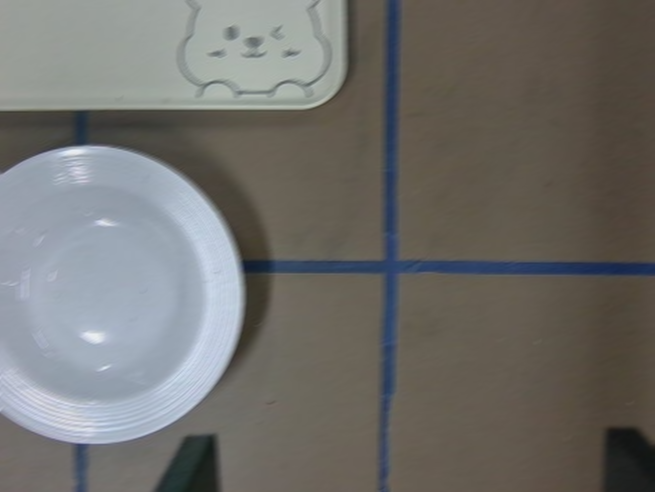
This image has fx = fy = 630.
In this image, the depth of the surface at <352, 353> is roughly 20.2 inches.
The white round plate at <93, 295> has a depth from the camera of 20.2 inches.
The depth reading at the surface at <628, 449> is 5.2 inches.
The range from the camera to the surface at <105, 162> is 18.8 inches.
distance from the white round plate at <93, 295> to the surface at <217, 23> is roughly 9.2 inches
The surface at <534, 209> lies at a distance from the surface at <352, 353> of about 7.3 inches.
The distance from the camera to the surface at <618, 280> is 19.6 inches.
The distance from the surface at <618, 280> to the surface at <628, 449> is 15.9 inches.
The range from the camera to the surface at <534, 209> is 19.6 inches.
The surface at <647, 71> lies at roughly 19.1 inches from the camera.
